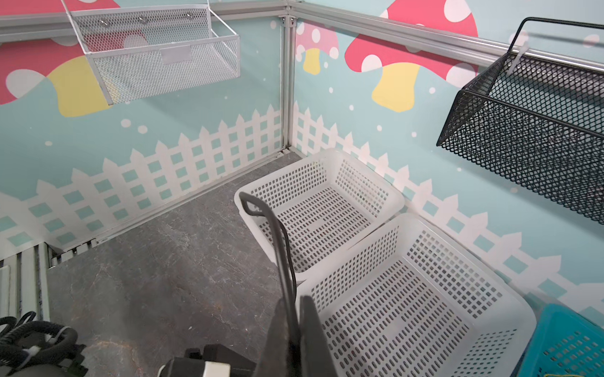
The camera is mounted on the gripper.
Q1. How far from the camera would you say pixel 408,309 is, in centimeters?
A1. 51.3 centimeters.

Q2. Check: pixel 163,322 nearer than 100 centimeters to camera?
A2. Yes.

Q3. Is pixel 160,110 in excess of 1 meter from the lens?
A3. No.

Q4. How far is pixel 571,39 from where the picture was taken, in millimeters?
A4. 340 millimeters.

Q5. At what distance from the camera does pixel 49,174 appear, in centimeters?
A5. 49.9 centimeters.

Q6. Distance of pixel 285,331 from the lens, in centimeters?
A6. 7.6 centimeters.

